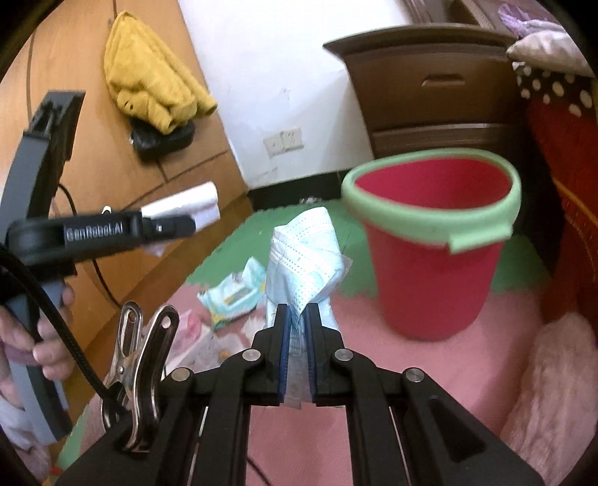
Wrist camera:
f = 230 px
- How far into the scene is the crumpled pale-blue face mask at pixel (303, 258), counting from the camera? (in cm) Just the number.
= 13.4
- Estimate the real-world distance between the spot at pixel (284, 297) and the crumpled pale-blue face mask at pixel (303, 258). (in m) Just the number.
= 0.025
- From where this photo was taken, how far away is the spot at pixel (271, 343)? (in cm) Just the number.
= 8.9
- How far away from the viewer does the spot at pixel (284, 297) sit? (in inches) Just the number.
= 5.2
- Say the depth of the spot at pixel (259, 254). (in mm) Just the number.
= 769
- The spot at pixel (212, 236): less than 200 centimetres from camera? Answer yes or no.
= yes
